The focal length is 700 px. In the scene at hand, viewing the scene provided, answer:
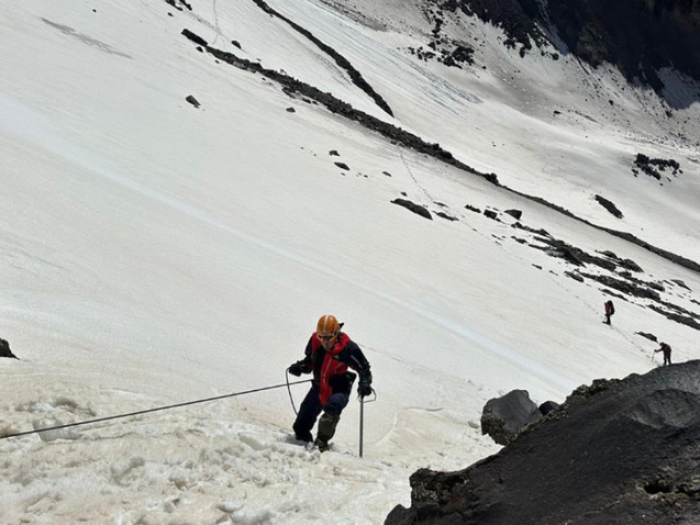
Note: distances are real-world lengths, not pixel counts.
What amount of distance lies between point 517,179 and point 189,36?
22.4 meters

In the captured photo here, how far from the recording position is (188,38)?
116 ft

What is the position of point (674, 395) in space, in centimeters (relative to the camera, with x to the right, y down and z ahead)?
(148, 61, 325)

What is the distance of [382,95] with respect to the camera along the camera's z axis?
48601 mm

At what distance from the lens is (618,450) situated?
10.4 ft

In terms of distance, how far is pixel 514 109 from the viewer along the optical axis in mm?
65894

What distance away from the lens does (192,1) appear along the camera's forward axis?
44238 millimetres

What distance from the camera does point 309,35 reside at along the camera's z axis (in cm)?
4969

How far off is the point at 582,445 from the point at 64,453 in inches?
121

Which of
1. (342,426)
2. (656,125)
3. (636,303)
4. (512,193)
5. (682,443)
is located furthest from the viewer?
(656,125)

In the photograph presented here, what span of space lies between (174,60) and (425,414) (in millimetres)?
26010

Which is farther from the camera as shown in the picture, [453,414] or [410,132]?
[410,132]

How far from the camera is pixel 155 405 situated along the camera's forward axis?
539 cm

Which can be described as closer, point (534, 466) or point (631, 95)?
point (534, 466)

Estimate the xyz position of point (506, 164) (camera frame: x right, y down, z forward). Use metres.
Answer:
(10.76, -6.79, 48.75)

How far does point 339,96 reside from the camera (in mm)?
40121

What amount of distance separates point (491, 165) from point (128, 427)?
43.8m

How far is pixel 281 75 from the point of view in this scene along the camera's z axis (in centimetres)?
3695

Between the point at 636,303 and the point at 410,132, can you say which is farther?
the point at 410,132

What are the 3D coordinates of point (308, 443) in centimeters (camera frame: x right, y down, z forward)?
(-33, 140, 545)

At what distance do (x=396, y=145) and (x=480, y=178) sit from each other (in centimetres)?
504

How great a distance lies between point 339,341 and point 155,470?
2.02 m

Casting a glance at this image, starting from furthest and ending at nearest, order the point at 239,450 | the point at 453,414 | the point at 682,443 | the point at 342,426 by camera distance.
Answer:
the point at 453,414
the point at 342,426
the point at 239,450
the point at 682,443
